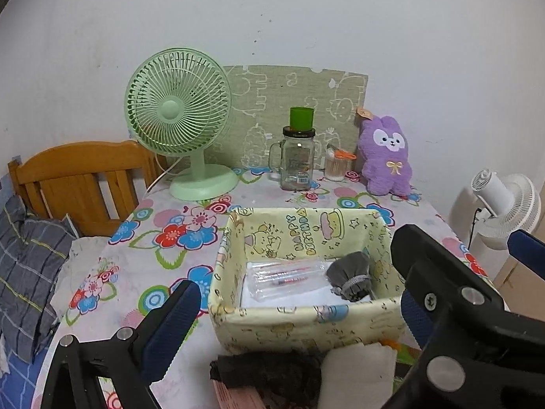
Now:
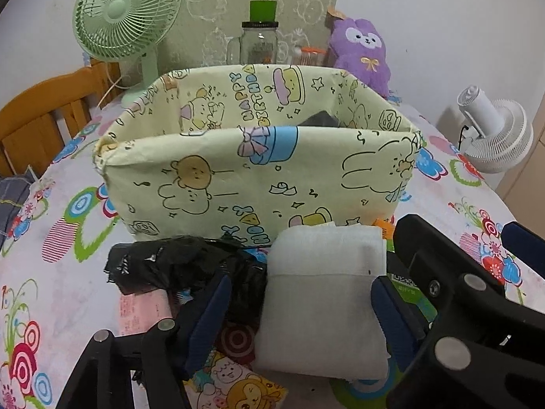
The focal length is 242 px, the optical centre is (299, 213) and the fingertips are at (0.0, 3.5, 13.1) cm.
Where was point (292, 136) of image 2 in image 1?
[345, 311]
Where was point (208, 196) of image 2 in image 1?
[288, 335]
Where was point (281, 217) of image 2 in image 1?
[330, 343]
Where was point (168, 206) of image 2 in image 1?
[260, 339]
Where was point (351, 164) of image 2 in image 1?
[377, 318]
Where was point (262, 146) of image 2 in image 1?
[327, 317]
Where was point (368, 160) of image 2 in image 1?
[387, 315]
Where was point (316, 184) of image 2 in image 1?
[354, 328]
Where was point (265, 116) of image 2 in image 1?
[312, 247]
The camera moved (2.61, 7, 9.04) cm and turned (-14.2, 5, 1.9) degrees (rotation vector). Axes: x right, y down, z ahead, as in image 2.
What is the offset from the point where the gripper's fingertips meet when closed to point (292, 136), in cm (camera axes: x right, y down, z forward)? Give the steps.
Same point in image 1: (345, 311)
Lens distortion: too large to triangulate
Estimated depth ≈ 11.4 cm
Right of the camera ≈ -0.3 cm
Down from the camera ≈ -3.8 cm
From the fingertips = (right, down, depth) - fingertips = (-0.3, -3.8, 11.4) - (0.0, 3.5, 13.1) = (-0.3, -7.3, -1.7) cm
Between the fingers? no
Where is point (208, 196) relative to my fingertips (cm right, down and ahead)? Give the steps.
Same point in image 1: (288, 335)
Lens distortion: too large to triangulate
Estimated depth ≈ 13.5 cm
Right of the camera ≈ -5.3 cm
Down from the camera ≈ -1.0 cm
From the fingertips = (right, down, depth) - fingertips = (-5.3, -1.0, 13.5) - (0.0, 3.5, 13.1) = (-5.3, -4.5, 0.4) cm
Between the fingers? no
